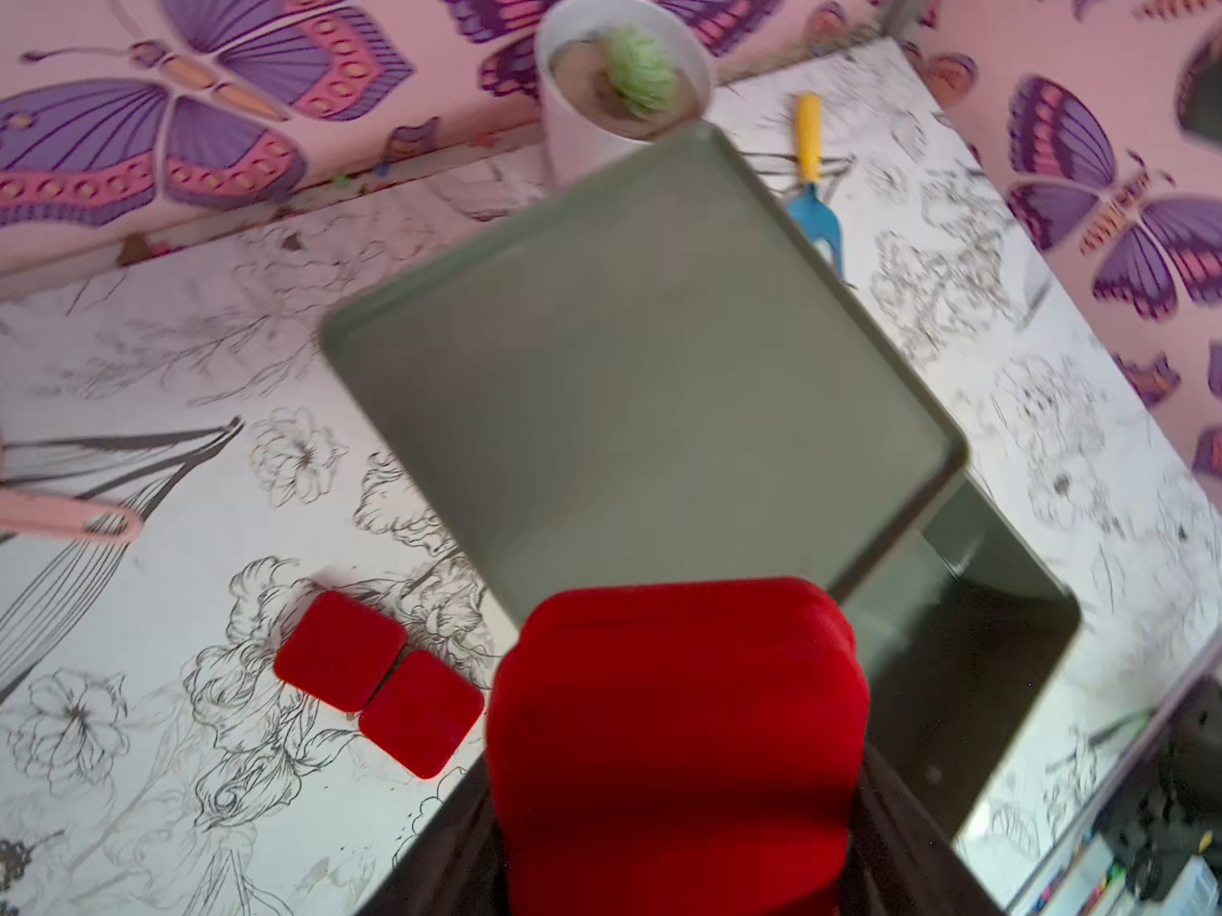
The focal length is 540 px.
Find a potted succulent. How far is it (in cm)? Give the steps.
Position in the image: (625, 69)
Opposite edges: (541, 104), (689, 29)
Size in pixels = √((689 − 541)² + (104 − 29)²) = 166 px
Physical size ≈ 12.6 cm
Distance from the camera = focal length × physical size ÷ size in pixels = 540 × 12.6 ÷ 166 = 41.0 cm
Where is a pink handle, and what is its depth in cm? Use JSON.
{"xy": [60, 523], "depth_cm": 32.3}
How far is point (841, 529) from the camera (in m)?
0.227
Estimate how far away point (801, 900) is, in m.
0.081
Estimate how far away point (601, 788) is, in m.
0.073
